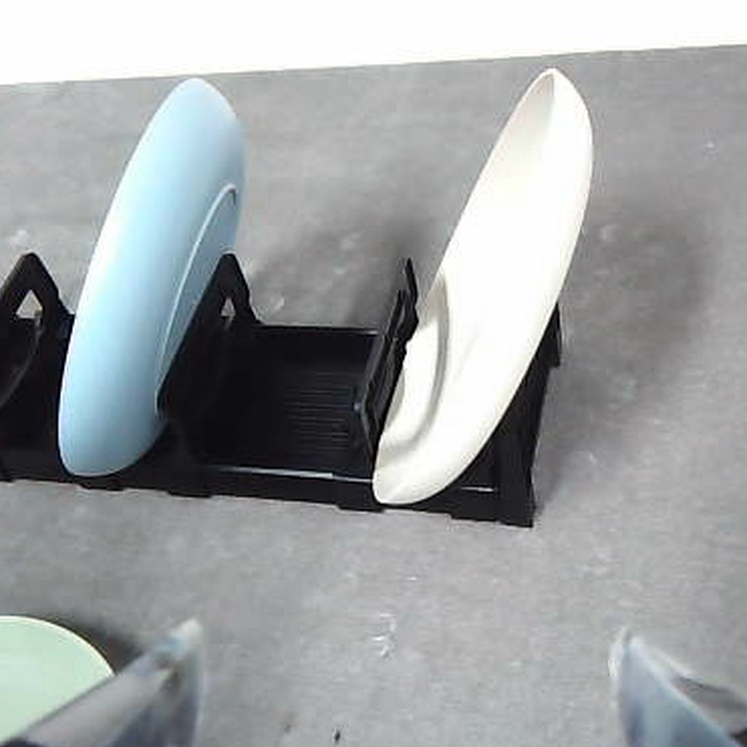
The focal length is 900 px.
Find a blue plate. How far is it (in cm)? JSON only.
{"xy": [176, 210], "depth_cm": 36.8}
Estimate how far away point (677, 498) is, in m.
0.44
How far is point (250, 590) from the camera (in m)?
0.46
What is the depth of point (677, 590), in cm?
41.3
